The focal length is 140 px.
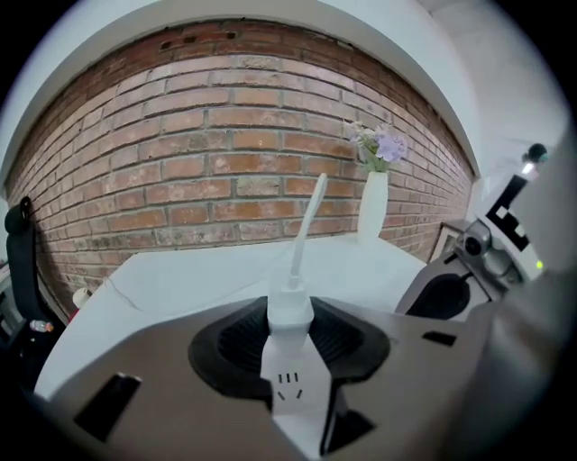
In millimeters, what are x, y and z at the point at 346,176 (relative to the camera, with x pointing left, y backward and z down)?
(-182, -392, -169)

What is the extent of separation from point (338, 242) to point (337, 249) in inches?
1.90

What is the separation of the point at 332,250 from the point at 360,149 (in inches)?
12.77

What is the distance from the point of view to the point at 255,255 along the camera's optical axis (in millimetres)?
332

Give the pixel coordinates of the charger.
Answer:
(290, 307)

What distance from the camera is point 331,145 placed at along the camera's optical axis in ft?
1.133

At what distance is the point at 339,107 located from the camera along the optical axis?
0.310m

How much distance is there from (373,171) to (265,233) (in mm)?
347

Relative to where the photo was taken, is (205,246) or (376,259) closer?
(376,259)

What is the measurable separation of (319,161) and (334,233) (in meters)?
0.237

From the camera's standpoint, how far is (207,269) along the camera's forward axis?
266 millimetres

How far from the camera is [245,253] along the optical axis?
0.338m

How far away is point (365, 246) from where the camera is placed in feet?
1.251

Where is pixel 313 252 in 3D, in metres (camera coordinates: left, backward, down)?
(-0.065, -0.352, 0.058)

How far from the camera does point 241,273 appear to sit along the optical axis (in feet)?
0.866

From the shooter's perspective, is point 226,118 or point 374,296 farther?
point 226,118

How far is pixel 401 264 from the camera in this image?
0.289 m

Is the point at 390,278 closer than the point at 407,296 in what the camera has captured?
No
